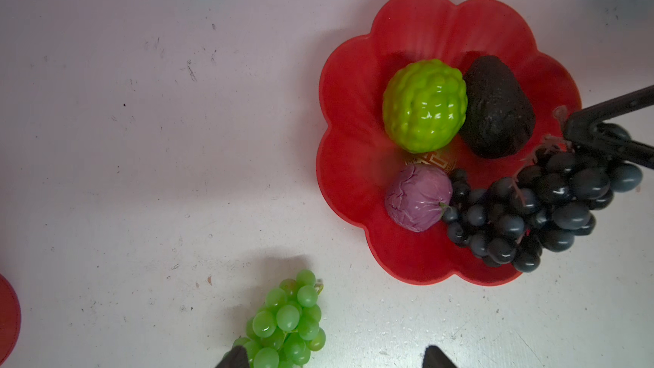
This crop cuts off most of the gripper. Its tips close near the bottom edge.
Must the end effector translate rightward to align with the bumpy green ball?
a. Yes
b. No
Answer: a. Yes
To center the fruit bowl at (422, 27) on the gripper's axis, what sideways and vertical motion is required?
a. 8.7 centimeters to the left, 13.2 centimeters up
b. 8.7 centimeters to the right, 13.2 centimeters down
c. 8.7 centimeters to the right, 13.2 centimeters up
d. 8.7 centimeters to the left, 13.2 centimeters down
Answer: c. 8.7 centimeters to the right, 13.2 centimeters up
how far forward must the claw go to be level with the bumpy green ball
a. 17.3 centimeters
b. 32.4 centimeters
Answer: a. 17.3 centimeters
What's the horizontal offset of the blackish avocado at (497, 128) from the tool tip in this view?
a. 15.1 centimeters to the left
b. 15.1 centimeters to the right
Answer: b. 15.1 centimeters to the right
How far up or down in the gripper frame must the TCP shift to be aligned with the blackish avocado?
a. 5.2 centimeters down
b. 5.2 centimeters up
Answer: b. 5.2 centimeters up
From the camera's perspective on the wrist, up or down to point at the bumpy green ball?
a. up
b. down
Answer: a. up
